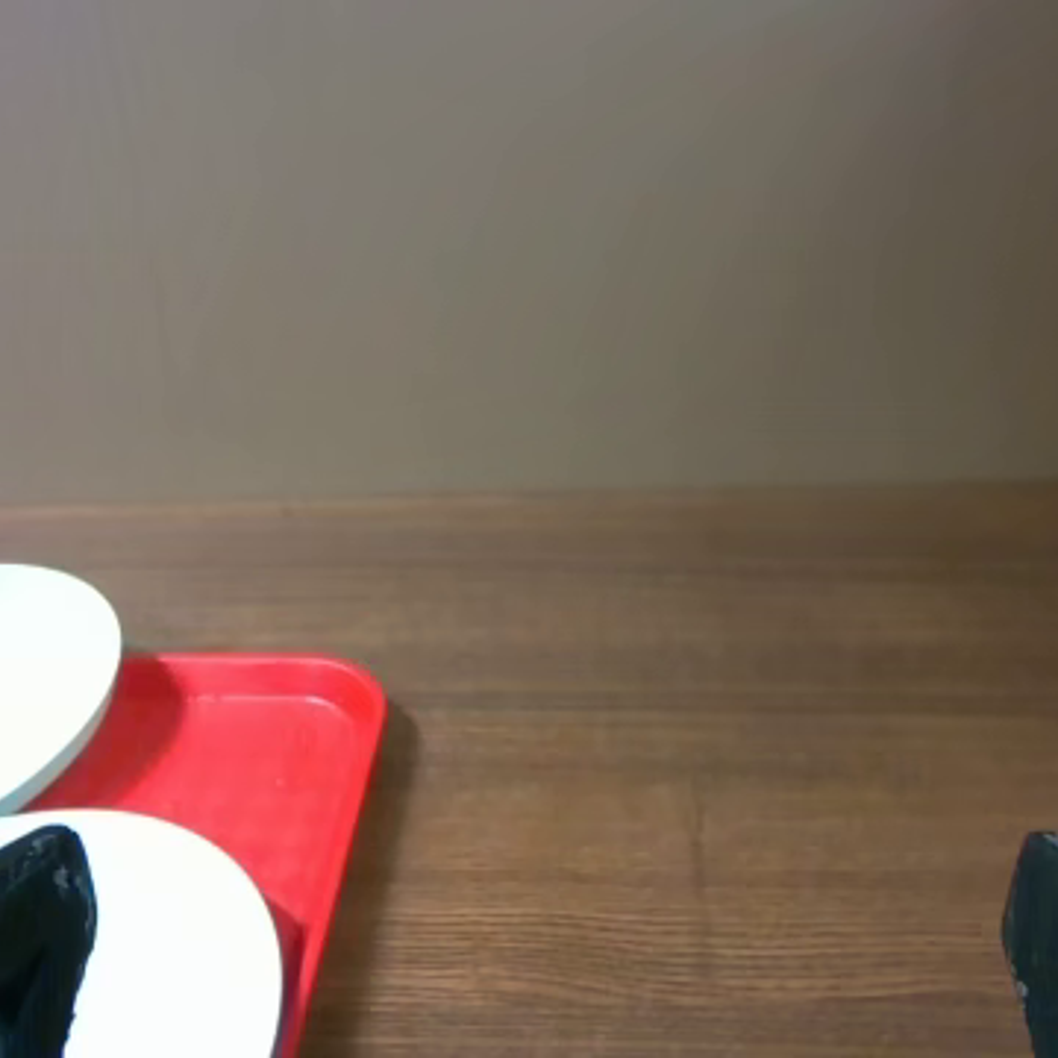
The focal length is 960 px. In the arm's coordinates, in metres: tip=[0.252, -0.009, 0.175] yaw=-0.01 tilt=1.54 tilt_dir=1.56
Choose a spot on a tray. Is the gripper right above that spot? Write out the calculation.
Tray: pixel (227, 750)
Where the gripper would land: below the picture
Gap right in the picture: about -0.138 m
Gap up in the picture: about 0.242 m
Picture right, in the arm's axes = (cos(yaw), sin(yaw)) = (cos(-0.01), sin(-0.01)) = (1.000, -0.010)
Picture up, in the arm's axes = (-sin(yaw), cos(yaw)) = (0.010, 1.000)
Move = gap right * picture right + gap up * picture up = -0.138 * (1.000, -0.010) + 0.242 * (0.010, 1.000) = (-0.136, 0.243) m
New position = tip + move = (0.252, -0.009) + (-0.136, 0.243) = (0.116, 0.234) m
Length of the move = sqrt((-0.136)^2 + 0.243^2) = 0.278 m
Lined up (within 0.02 m)? 0.278 >= 0.02, so no
